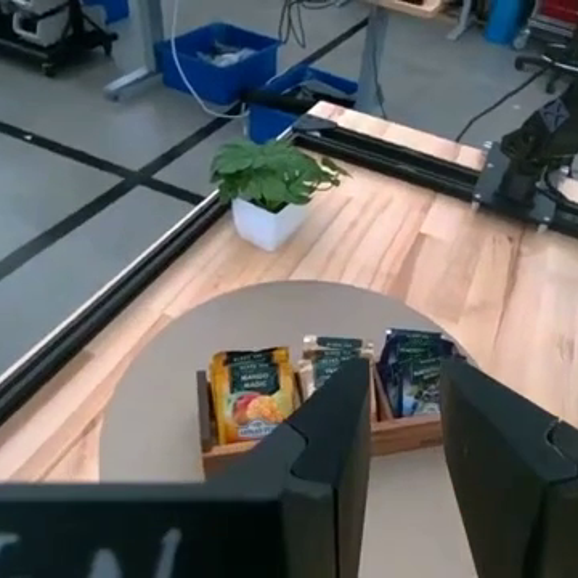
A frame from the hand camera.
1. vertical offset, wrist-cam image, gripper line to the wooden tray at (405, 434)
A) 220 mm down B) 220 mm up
A)
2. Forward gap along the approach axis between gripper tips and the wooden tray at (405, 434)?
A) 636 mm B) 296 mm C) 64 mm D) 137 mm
B)
